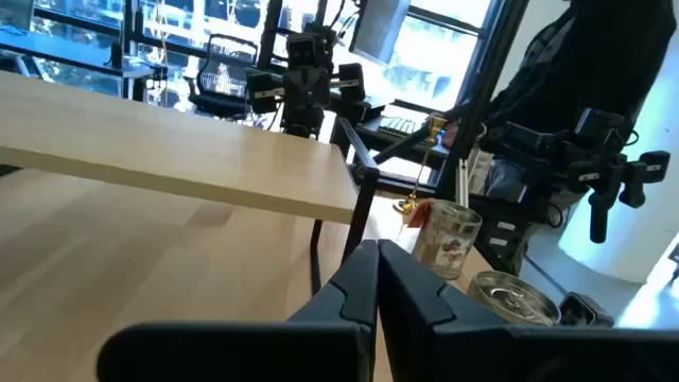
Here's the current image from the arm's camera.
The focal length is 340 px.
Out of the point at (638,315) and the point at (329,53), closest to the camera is the point at (329,53).
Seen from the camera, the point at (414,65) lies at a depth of 3.25 m.
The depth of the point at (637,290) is 2.72 m.
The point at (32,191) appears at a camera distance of 0.42 m.
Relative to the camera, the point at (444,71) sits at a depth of 3.30 m.
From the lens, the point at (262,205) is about 0.23 m away.
